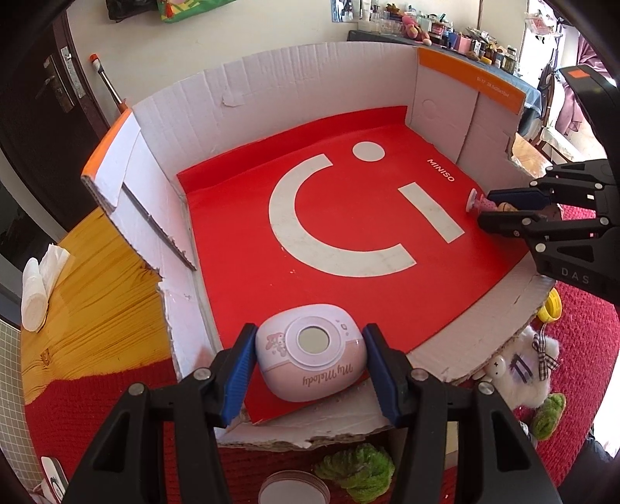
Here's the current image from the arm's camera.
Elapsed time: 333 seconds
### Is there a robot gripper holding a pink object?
Yes, there is.

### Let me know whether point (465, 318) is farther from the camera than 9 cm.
Yes.

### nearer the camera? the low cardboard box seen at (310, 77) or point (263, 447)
Point (263, 447).

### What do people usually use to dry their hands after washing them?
A towel.

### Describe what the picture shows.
Black robot grippers reach into an open cardboard box lined with red, one of them holding a pink My Melody device, with small toys on the red cloth nearby.

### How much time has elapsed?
The elapsed time is 333 seconds.

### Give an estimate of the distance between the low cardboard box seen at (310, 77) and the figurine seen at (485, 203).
18.0 cm.

